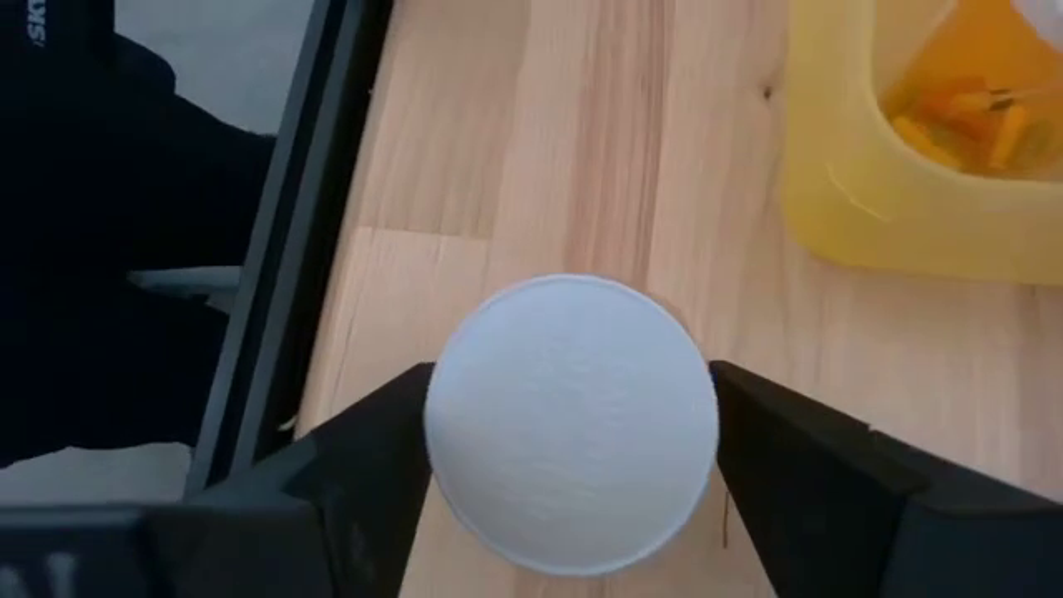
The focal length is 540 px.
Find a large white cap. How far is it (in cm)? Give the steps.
Position in the image: (573, 426)
Opposite edges: (467, 319), (676, 528)
Apparent size = sqrt((676 - 467)**2 + (528 - 319)**2) = 296 px
Real size ~ 4.0 cm
Distance from the camera = focal length * real size / apparent size = 540 * 4.0 / 296 = 7.3 cm
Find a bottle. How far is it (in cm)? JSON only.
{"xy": [972, 105], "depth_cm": 13.7}
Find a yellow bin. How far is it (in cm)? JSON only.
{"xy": [884, 210], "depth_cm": 10.6}
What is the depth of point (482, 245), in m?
0.16
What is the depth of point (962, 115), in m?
0.14
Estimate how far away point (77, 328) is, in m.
0.46
